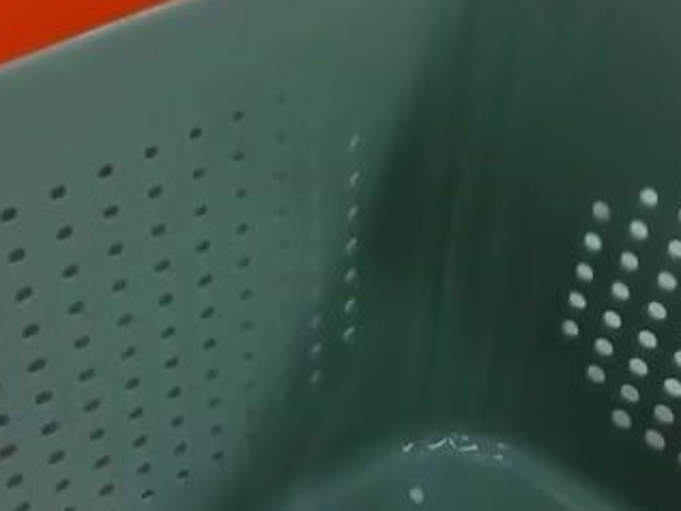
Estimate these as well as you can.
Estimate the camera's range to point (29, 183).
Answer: 0.235 metres
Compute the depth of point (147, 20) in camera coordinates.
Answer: 0.232 metres
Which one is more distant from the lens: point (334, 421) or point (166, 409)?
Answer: point (334, 421)
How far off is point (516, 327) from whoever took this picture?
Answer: 0.341 metres
